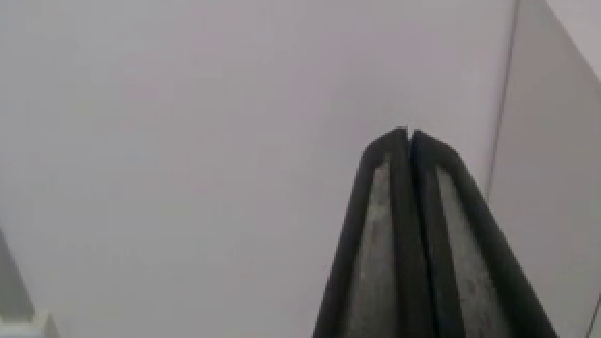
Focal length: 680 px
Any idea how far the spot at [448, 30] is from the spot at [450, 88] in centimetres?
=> 5.4cm
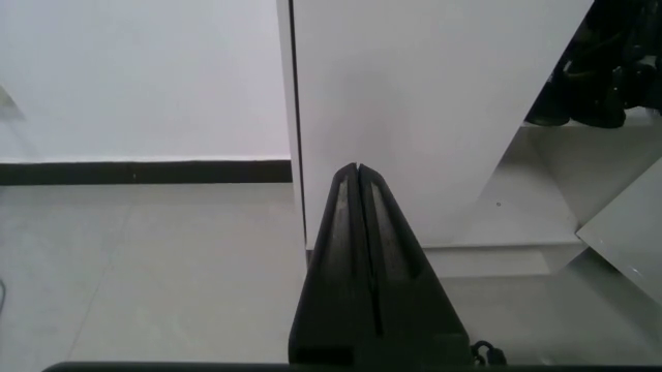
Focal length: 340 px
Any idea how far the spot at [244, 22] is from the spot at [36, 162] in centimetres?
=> 48.1cm
